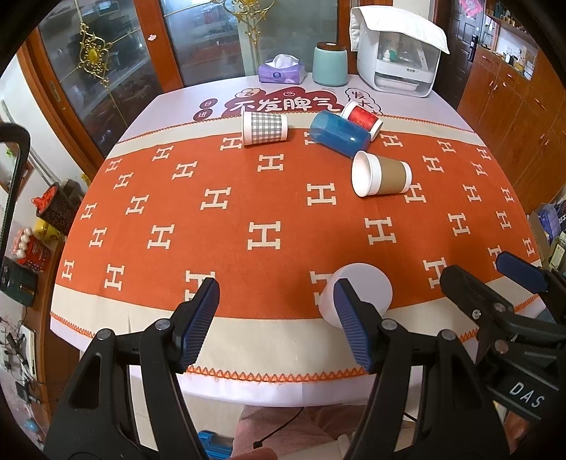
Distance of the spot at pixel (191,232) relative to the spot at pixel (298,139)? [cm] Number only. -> 28.1
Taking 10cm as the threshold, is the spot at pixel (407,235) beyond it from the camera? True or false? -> True
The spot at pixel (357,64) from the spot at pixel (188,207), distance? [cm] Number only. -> 72.9
